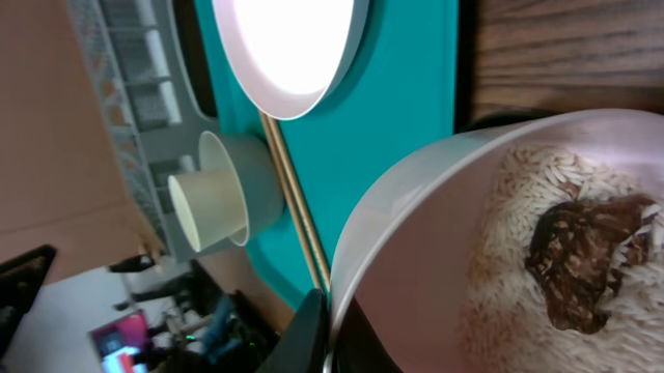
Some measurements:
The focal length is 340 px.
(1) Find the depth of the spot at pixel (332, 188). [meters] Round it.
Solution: around 0.27 meters
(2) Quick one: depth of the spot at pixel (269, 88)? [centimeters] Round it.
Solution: around 27 centimeters
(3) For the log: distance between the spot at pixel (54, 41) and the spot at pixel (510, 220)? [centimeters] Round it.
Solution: around 97 centimeters
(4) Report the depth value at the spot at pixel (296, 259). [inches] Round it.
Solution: around 14 inches
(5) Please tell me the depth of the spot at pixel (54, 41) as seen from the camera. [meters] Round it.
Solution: around 0.74 meters
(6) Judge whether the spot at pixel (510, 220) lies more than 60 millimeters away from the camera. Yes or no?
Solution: yes
